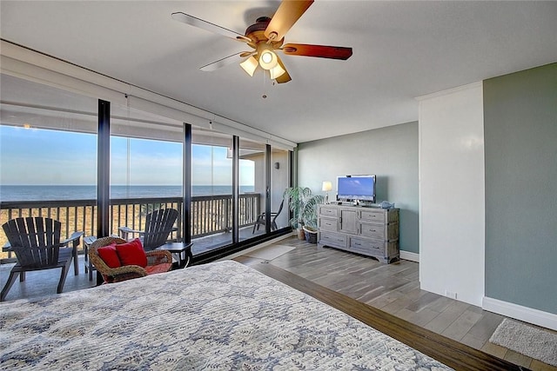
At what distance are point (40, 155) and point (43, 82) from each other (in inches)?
26.0

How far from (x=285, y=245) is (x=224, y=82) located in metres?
3.69

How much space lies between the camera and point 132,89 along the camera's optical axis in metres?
2.73

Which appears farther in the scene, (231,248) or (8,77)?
(231,248)

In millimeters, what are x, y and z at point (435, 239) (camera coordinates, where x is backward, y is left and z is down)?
(-2998, -1962, 674)

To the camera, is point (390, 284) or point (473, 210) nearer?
point (473, 210)

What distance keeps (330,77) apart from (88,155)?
270 cm

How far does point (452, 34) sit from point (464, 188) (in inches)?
68.3

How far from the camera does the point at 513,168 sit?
244cm

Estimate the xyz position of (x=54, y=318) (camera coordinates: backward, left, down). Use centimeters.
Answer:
(-116, 108, 64)

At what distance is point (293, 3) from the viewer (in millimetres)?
1236

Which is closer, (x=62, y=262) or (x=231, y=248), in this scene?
(x=62, y=262)

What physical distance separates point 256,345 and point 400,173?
438cm

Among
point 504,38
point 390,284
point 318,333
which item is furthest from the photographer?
point 390,284

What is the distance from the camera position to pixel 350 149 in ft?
17.5

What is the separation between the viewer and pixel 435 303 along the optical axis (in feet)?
8.86

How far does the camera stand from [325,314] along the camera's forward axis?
1.26 meters

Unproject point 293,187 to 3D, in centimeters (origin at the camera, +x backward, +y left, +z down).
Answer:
(-649, -41, 5)

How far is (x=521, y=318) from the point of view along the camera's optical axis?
2340 millimetres

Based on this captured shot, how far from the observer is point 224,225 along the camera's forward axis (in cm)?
451

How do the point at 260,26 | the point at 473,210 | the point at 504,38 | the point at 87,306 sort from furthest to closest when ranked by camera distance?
1. the point at 473,210
2. the point at 504,38
3. the point at 260,26
4. the point at 87,306

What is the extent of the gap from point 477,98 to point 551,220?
4.63ft

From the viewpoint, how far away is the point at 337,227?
16.0 feet
